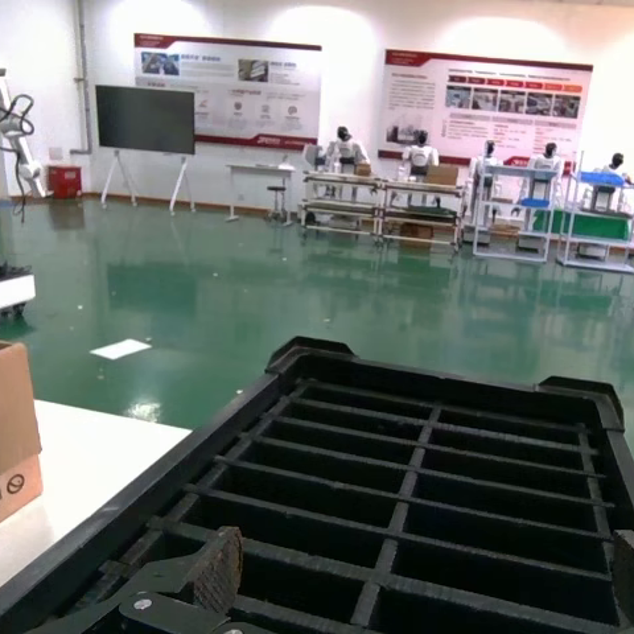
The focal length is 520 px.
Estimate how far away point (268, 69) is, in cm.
613.6
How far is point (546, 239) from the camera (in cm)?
545.4
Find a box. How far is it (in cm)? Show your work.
Position in the image: (3, 423)
Edges: (5, 342), (5, 518)
Span in the image = 518 − 342 = 176 px
Real span ≈ 17.0 cm
Distance = focal length × real span / span in the image = 520 × 17.0 / 176 = 50.2 cm
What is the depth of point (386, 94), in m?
5.992
